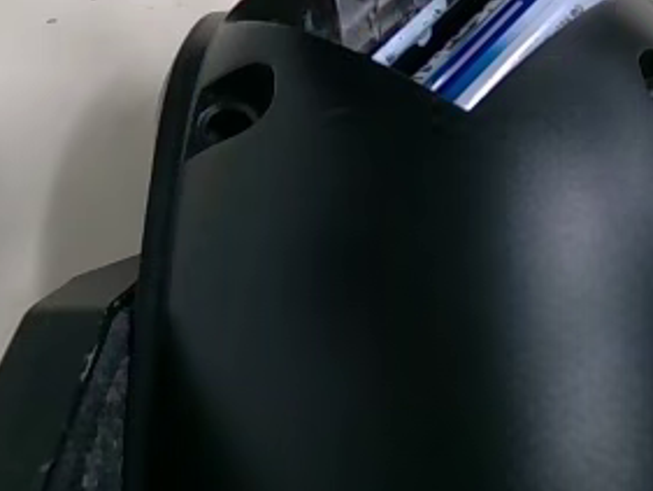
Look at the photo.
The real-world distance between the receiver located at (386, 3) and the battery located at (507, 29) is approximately 1.3 centimetres.
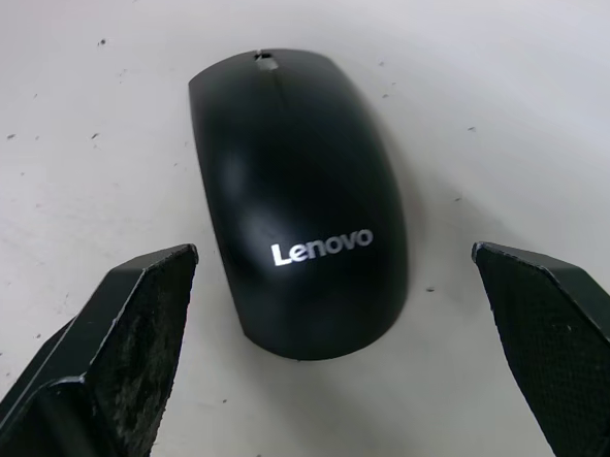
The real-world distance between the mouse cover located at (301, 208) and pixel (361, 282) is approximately 2.5 centimetres.
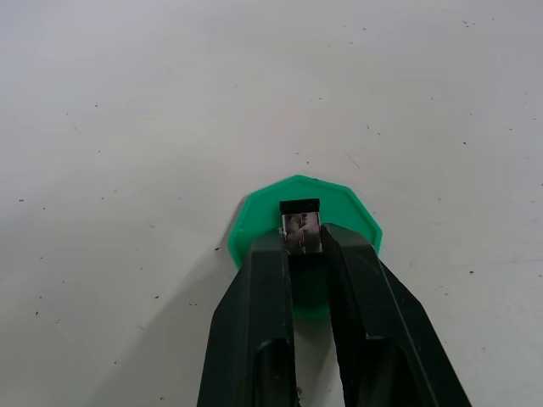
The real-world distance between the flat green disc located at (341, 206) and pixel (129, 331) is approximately 7.6 centimetres.
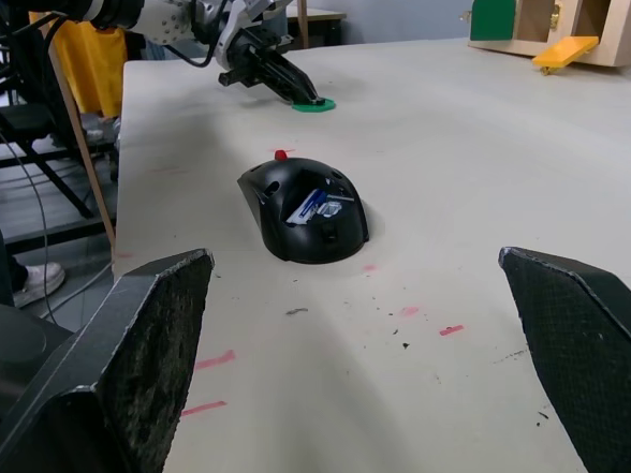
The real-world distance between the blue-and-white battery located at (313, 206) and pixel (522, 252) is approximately 13.8 centimetres.
